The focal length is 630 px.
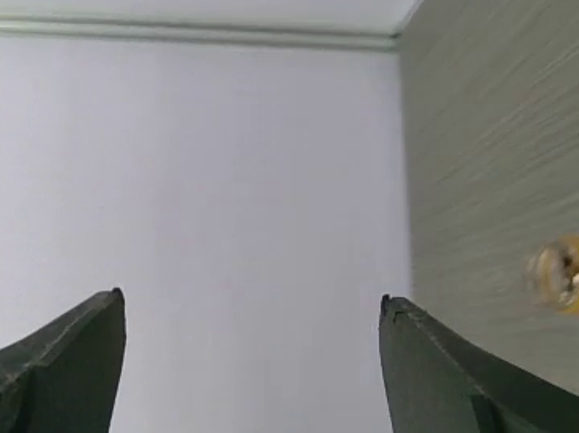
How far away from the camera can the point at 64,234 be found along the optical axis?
2.801 feet

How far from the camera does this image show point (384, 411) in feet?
2.88

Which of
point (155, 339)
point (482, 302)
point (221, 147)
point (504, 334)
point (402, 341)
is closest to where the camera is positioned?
point (402, 341)

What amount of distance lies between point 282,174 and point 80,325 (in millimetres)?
811

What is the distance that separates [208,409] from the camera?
0.84 m

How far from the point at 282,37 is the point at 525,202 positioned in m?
0.51

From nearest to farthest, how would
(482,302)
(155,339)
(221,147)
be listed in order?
(482,302)
(155,339)
(221,147)

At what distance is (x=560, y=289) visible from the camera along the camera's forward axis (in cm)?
32.4

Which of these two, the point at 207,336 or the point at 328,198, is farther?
the point at 328,198

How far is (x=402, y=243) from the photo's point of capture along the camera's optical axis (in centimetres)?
91.7

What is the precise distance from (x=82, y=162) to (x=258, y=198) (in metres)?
0.26

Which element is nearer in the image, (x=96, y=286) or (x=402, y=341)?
(x=402, y=341)

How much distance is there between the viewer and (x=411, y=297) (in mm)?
840

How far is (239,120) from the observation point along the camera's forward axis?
92.7cm

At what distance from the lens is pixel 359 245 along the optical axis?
0.92 metres

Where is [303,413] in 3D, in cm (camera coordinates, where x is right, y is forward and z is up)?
(1.8, 85.9, -27.1)

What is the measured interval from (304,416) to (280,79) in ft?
1.61

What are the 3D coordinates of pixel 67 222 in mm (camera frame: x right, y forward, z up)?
(-309, 858, -9)

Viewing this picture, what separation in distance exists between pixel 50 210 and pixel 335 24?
494 millimetres

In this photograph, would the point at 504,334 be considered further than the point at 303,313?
No

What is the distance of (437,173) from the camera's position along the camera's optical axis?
767 mm

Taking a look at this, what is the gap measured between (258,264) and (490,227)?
0.36m

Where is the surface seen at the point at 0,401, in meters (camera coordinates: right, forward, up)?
(-0.038, 0.079, -0.024)
